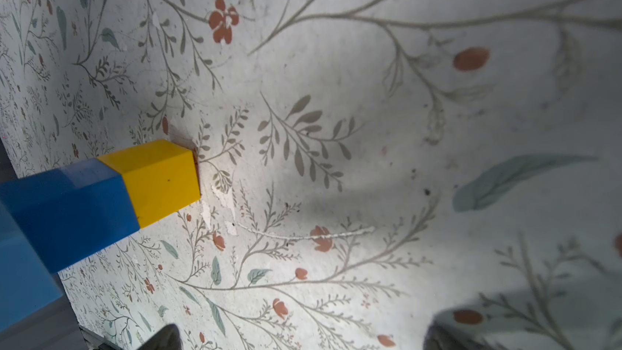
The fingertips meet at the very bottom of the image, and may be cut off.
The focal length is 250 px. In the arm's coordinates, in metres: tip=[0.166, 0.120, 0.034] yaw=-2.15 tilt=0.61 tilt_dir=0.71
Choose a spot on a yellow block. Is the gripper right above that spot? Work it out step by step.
Yellow block: pixel (154, 167)
Where the gripper would land: (340, 295)
Offset right in the picture: about -0.100 m
Offset up in the picture: about 0.051 m
Picture right, in the arm's axes = (cos(yaw), sin(yaw)) = (cos(-2.15), sin(-2.15)) = (-0.547, -0.837)
Picture up, in the arm's axes = (-sin(yaw), cos(yaw)) = (0.837, -0.547)
Move = offset right * picture right + offset up * picture up = -0.100 * (-0.547, -0.837) + 0.051 * (0.837, -0.547) = (0.097, 0.056) m
Goal = tip + move = (0.166, 0.120) + (0.097, 0.056) = (0.263, 0.176) m
Length of the move = sqrt(0.097^2 + 0.056^2) = 0.112 m
Lined up (within 0.02 m)? 0.112 >= 0.02, so no
